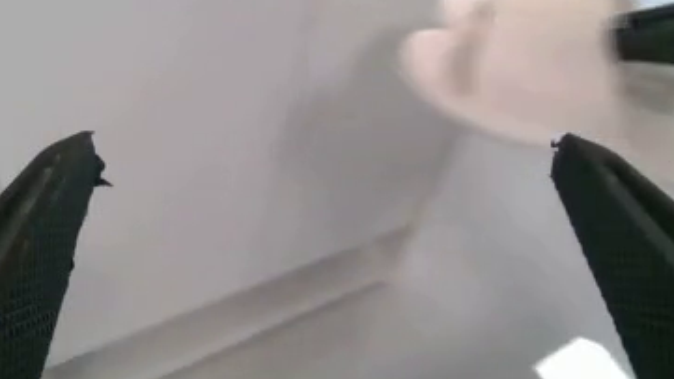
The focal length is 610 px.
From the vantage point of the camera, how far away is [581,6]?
11.70 inches

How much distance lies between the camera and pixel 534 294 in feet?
3.023

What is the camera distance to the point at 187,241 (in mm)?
511

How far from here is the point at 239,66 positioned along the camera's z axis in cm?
40.7

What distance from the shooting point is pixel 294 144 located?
0.510 m

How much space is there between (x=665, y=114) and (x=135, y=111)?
11.40 inches

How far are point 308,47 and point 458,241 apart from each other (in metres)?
0.581

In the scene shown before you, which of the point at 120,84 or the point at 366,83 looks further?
the point at 366,83

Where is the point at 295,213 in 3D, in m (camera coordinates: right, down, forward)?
(-0.042, 0.023, 0.588)

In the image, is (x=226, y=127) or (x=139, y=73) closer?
(x=139, y=73)

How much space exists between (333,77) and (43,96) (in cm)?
22.6

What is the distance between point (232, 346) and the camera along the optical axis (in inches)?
29.82

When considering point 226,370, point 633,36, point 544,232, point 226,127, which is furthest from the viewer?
point 544,232

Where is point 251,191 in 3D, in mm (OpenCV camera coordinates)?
(-75, 1, 516)

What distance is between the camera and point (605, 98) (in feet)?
0.904

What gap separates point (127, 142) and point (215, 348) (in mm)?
406

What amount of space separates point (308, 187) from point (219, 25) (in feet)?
0.736

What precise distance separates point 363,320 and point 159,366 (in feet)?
0.891

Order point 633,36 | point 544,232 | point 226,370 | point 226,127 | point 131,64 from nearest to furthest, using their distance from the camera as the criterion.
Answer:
point 633,36
point 131,64
point 226,127
point 226,370
point 544,232

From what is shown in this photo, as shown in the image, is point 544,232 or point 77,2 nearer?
point 77,2

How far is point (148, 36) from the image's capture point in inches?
13.59

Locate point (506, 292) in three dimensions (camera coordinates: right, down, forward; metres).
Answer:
(0.240, 0.147, 0.911)

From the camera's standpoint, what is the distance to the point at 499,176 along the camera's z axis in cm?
107.8
